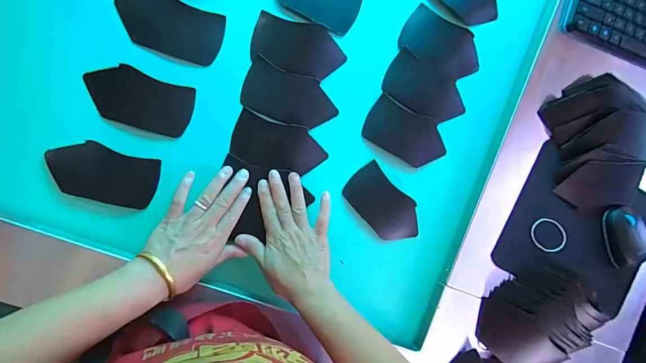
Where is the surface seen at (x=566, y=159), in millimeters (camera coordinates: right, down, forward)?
(363, -33, 505)

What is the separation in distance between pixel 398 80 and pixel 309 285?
30.9cm

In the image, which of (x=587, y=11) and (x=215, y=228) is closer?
(x=215, y=228)

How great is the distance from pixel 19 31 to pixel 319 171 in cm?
41.6

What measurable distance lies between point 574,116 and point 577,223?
0.538 ft

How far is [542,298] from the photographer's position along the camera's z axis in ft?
1.58

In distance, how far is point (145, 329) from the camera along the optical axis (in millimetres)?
365

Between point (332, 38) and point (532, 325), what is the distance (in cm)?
49.5

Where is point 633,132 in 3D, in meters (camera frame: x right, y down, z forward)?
(0.439, -0.069, 0.478)

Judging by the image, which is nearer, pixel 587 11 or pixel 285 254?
pixel 285 254

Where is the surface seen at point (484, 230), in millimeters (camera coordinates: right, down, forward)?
(258, 78, 540)

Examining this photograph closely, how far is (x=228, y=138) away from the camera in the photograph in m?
0.46

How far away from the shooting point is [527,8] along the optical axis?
0.54 meters

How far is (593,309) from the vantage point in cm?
51.1

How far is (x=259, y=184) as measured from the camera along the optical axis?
0.45 metres

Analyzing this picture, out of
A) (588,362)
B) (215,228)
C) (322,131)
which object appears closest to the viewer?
(215,228)

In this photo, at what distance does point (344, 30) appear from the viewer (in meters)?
0.48

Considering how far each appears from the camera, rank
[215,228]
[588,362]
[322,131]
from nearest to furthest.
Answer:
1. [215,228]
2. [322,131]
3. [588,362]

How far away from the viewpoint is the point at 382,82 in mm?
493

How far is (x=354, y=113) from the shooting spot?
1.616 feet

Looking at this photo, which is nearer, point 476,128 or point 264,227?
point 264,227

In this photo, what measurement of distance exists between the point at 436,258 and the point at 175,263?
366 millimetres

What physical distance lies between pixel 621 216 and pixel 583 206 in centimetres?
5.7
